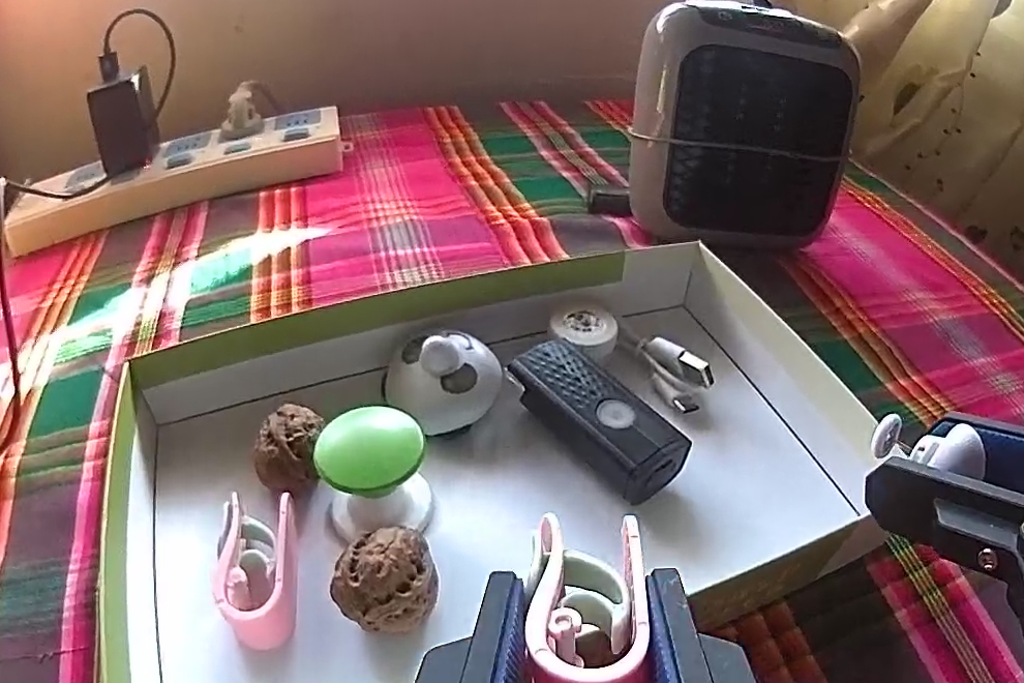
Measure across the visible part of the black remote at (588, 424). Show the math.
Real size ~ 2.8 cm
Edges: (567, 447), (623, 386)
Apparent size = sqrt((623 - 567)**2 + (447 - 386)**2) = 83 px
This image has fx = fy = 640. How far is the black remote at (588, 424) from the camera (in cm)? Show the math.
Distance from the camera = focal length * real size / apparent size = 640 * 2.8 / 83 = 21.6 cm
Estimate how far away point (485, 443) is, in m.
0.223
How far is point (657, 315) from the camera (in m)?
0.283
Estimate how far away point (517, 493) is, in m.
0.209
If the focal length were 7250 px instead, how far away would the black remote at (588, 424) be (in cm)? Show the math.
Distance from the camera = focal length * real size / apparent size = 7250 * 2.8 / 83 = 244.6 cm
